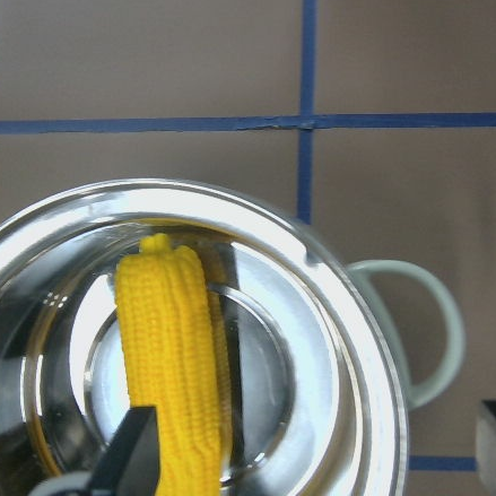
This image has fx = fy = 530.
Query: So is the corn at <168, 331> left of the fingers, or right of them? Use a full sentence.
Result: To bring the tool in line with the corn at <168, 331>, nudge it left.
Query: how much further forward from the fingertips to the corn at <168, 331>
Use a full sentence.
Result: The axial distance from the jaws to the corn at <168, 331> is 120 mm.
